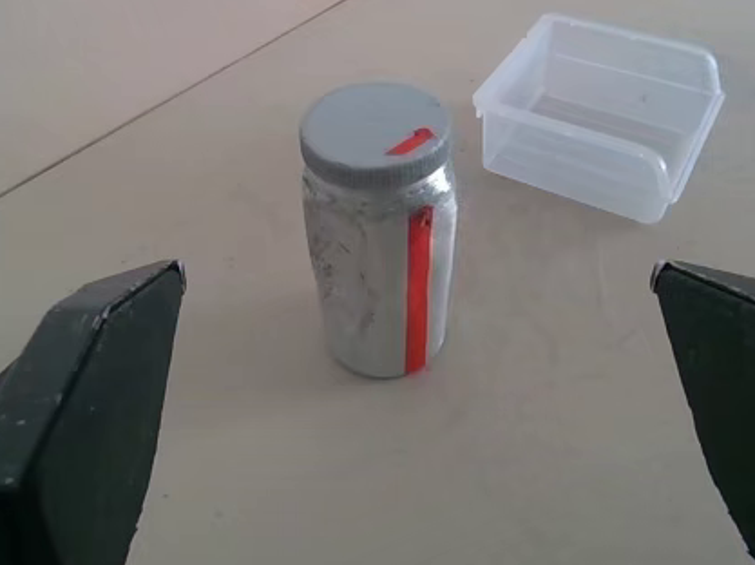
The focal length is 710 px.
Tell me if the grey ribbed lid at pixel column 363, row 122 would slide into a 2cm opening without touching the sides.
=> no
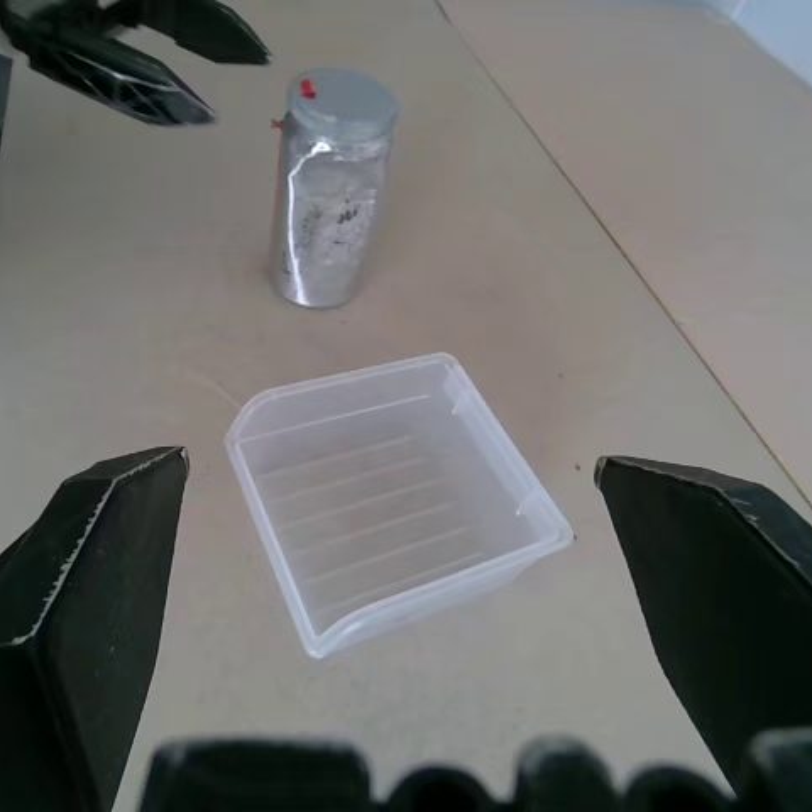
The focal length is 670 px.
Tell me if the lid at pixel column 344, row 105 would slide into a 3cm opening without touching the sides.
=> no
